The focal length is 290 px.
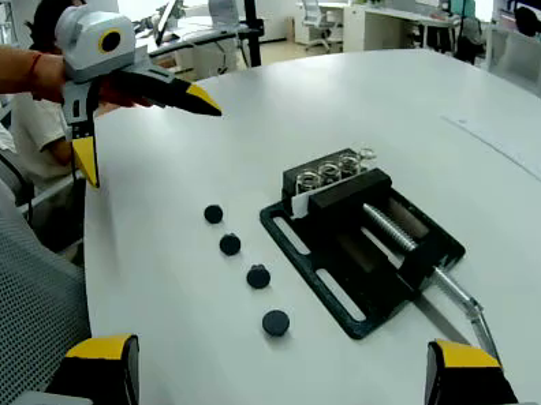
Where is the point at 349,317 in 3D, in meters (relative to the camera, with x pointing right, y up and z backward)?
(0.056, -0.083, -0.192)

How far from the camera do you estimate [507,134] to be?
39.2 cm

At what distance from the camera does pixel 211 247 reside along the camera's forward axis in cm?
25.9

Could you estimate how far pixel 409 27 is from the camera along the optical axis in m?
3.412

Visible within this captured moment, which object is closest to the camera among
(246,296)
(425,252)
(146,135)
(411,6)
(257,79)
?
(425,252)

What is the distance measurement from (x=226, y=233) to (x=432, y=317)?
0.196 m

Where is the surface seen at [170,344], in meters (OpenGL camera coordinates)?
(-0.075, -0.106, -0.189)

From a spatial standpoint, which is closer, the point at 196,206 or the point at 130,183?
the point at 196,206

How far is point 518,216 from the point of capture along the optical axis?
24.9 cm

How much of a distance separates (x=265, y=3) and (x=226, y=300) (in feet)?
16.367

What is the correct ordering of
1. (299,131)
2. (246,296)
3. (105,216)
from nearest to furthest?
(246,296) < (105,216) < (299,131)

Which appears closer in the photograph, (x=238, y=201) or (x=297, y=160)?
(x=238, y=201)

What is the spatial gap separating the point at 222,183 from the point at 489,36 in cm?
210.5

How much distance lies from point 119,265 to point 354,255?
21.3 cm

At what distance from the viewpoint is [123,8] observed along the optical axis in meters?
3.048

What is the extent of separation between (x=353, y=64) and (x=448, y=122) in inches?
13.96

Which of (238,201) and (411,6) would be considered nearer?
(238,201)

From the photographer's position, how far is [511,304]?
0.176 m

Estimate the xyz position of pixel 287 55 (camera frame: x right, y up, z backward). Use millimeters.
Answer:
(241, 2144, -3818)

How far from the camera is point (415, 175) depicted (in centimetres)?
31.7

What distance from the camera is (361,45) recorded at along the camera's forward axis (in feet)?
11.213

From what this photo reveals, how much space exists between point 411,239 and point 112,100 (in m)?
0.333

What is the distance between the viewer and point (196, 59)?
2.825 metres
